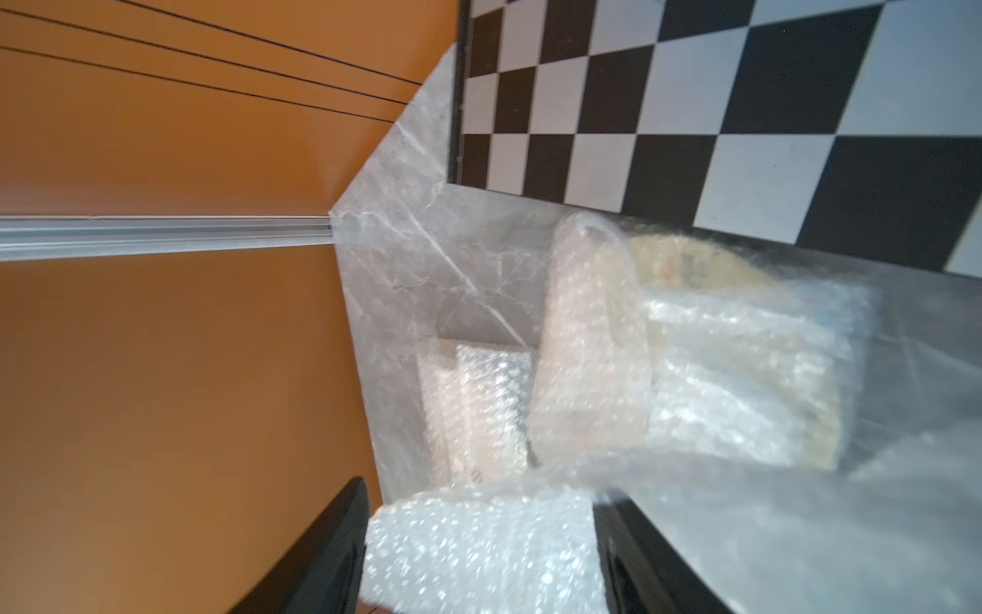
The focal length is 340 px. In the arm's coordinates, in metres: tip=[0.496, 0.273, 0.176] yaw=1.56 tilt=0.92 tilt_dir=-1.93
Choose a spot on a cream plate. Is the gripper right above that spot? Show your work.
Cream plate: at (706, 266)
Spot straight below the gripper: (677, 380)
Offset right in the picture: about 0.005 m
Offset up in the picture: about 0.053 m
Picture right, in the arm's axes = (cos(yaw), sin(yaw)) = (cos(1.56), sin(1.56)) = (0.011, 1.000)
Picture up, in the arm's axes = (-sin(yaw), cos(yaw)) = (-1.000, 0.011)
Move = offset right * picture right + offset up * picture up = 0.005 * (0.011, 1.000) + 0.053 * (-1.000, 0.011) = (-0.053, 0.006) m
New position = tip + move = (0.496, 0.273) + (-0.053, 0.006) = (0.443, 0.279) m
Length of the move = sqrt((-0.053)^2 + 0.006^2) = 0.053 m
Lined up (within 0.02 m)? 0.053 >= 0.02, so no
